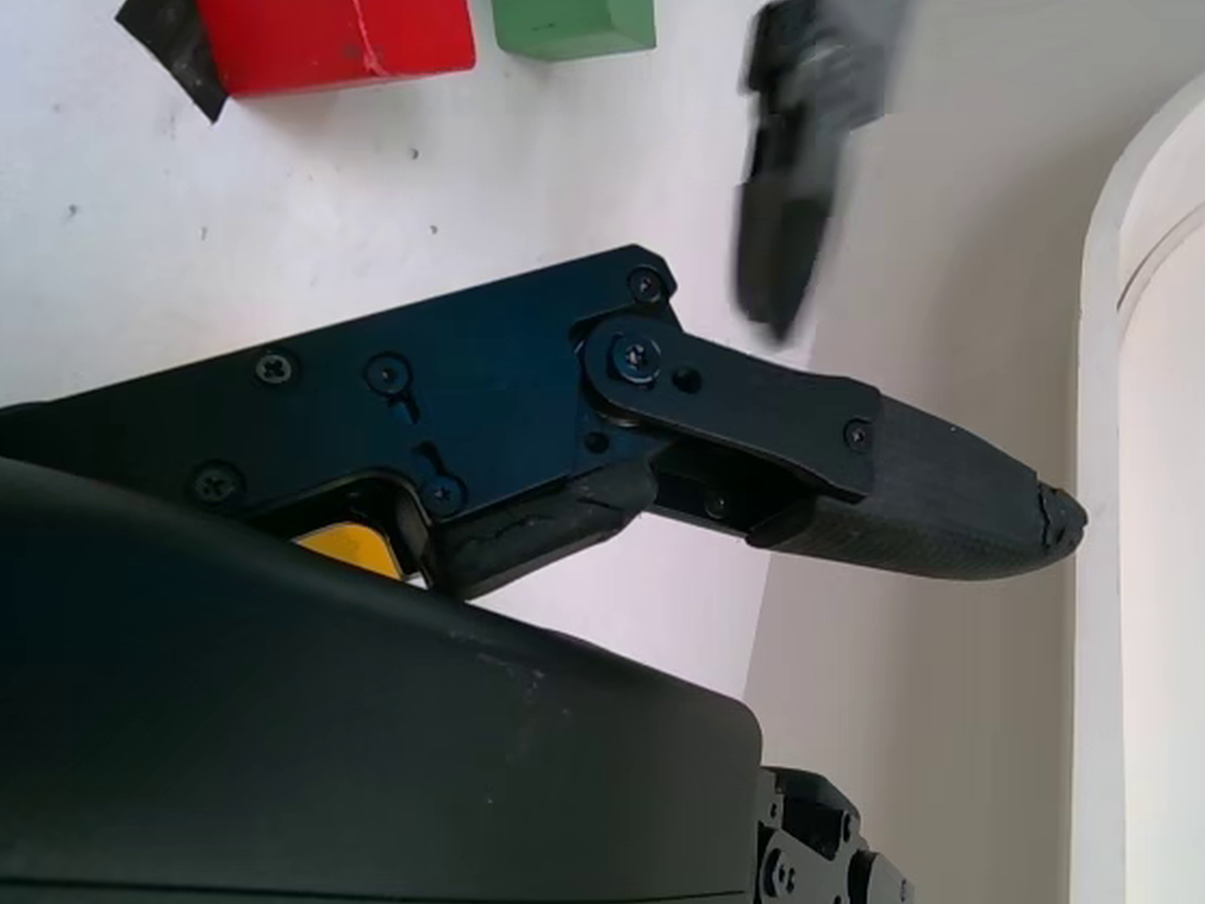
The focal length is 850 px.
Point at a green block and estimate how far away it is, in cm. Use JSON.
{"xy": [551, 18], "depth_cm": 30.1}
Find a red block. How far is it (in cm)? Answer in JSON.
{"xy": [282, 31], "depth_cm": 20.0}
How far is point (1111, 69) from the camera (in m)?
0.756
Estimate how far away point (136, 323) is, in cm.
20.1
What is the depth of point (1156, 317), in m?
0.700
